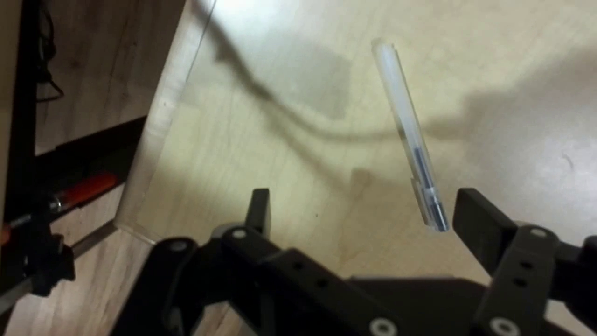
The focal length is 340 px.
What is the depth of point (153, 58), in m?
1.133
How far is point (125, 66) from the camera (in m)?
1.159
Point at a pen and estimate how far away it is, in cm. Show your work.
Position in the image: (412, 135)
Opposite edges: (381, 40), (438, 231)
Size in the image = √((438 − 381)² + (231 − 40)²) = 199 px
Real size ≈ 14.4 cm
Distance = focal length × real size ÷ size in the image = 340 × 14.4 ÷ 199 = 24.6 cm
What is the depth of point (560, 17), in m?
0.207
